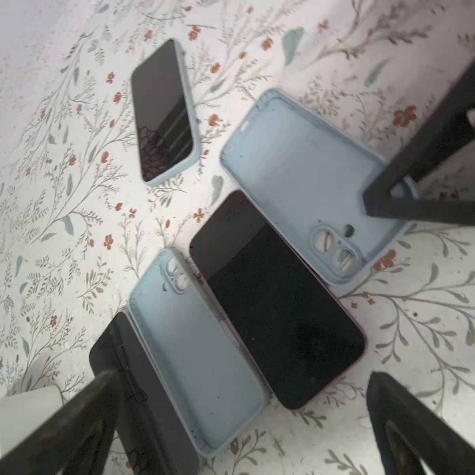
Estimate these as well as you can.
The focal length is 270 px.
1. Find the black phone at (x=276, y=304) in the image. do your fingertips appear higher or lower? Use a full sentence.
The fingertips are lower in the image.
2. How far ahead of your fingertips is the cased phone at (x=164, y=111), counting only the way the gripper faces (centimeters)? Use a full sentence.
In the pointing direction, the distance still to close between the jaws and the cased phone at (x=164, y=111) is 23.7 centimeters.
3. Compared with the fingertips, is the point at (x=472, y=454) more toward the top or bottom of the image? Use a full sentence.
The point at (x=472, y=454) is closer to the bottom edge than the fingertips.
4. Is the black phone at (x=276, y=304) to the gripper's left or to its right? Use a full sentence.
To grasp the black phone at (x=276, y=304), the jaws have to slide right.
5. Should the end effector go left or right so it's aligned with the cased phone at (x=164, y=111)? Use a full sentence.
The side of the gripper that the cased phone at (x=164, y=111) is on is the left.
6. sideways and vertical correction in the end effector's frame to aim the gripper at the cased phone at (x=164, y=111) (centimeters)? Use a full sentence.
Aligning the claw with the cased phone at (x=164, y=111) in gripper coordinates takes 8.6 centimeters to the left and 7.1 centimeters up.
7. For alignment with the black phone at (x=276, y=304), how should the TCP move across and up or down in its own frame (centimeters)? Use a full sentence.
The in-plane displacement from the gripper axis to the black phone at (x=276, y=304) amounts to 2.0 centimeters to the right and 4.0 centimeters down.
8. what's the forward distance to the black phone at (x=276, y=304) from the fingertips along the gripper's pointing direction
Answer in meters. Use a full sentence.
Projected onto the approach axis, the distance from the fingertips to the black phone at (x=276, y=304) comes to 0.087 meters.
